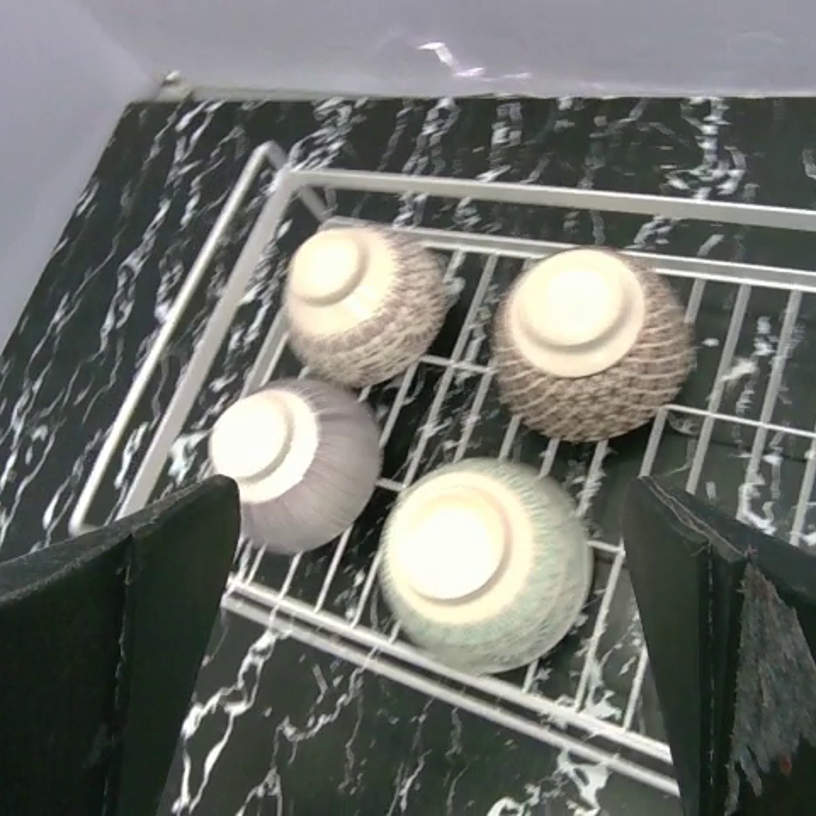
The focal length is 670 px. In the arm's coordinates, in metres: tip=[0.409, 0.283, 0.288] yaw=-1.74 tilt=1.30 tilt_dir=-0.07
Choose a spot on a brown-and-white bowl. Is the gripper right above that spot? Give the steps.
Brown-and-white bowl: at (592, 344)
Going straight down, the gripper lands at: (602, 616)
Gap right in the image: about 0.020 m
Gap up in the image: about 0.119 m
Image right, in the arm's axes = (cos(yaw), sin(yaw)) = (cos(-1.74), sin(-1.74)) = (-0.168, -0.986)
Image up, in the arm's axes = (-sin(yaw), cos(yaw)) = (0.986, -0.168)
Move = gap right * image right + gap up * image up = 0.020 * (-0.168, -0.986) + 0.119 * (0.986, -0.168) = (0.114, -0.040) m
Goal = tip + move = (0.409, 0.283) + (0.114, -0.040) = (0.523, 0.243) m
Length of the move = sqrt(0.114^2 + (-0.040)^2) = 0.121 m
Lined up (within 0.02 m)? 0.121 >= 0.02, so no
